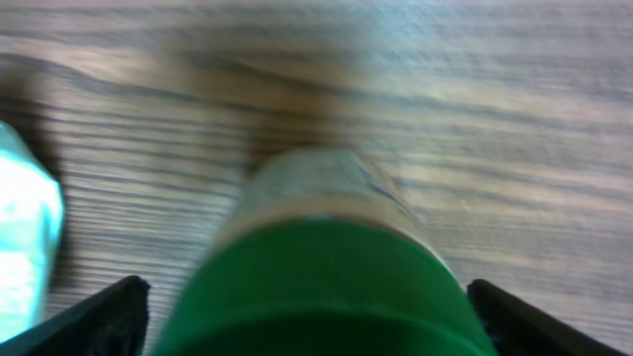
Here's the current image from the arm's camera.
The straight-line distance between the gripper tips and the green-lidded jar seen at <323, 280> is 0.05 m.
